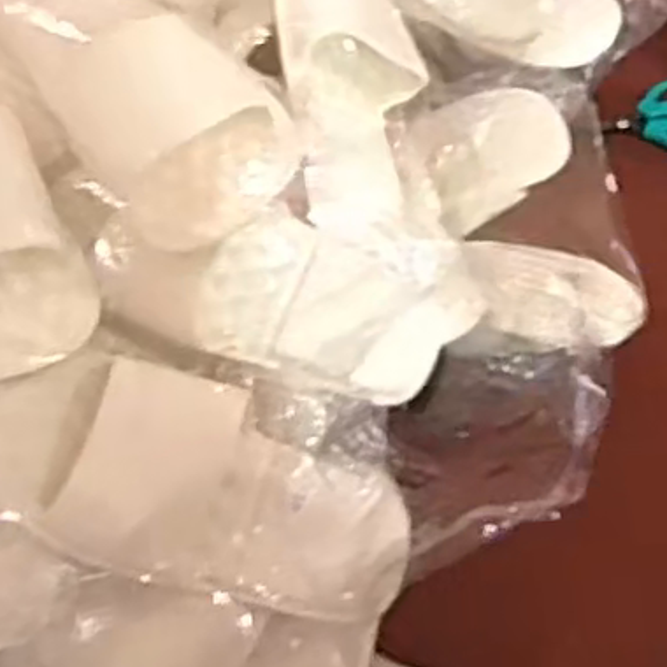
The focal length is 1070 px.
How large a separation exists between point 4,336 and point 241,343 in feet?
0.40

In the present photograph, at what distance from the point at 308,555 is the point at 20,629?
14.0 cm

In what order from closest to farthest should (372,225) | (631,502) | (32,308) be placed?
(32,308)
(372,225)
(631,502)

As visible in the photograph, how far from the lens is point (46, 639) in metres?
0.56

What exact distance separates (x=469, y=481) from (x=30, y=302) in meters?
0.27

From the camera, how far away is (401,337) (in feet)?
2.08

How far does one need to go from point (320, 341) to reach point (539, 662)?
9.58 inches

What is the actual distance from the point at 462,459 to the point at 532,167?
0.741ft

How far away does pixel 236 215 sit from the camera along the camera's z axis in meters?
0.57

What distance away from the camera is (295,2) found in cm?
68.9

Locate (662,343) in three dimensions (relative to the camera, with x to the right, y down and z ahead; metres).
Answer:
(0.238, 0.008, 0.753)

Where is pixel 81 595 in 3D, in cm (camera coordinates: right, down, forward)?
(-12.1, 12.7, 56.0)

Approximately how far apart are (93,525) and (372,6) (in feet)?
1.25

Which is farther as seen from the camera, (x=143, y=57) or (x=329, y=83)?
(x=329, y=83)

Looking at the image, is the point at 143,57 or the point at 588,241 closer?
the point at 143,57

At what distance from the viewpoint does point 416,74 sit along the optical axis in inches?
28.91

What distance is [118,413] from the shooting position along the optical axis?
54.9cm

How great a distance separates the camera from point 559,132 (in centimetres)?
73.6

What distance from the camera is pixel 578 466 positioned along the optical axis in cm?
60.9

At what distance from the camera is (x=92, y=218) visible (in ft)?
2.02

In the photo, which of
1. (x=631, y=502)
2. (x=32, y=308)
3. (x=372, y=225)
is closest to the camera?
(x=32, y=308)

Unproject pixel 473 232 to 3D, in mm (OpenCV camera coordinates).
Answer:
(101, -73, 762)

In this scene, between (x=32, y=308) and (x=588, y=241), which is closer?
(x=32, y=308)
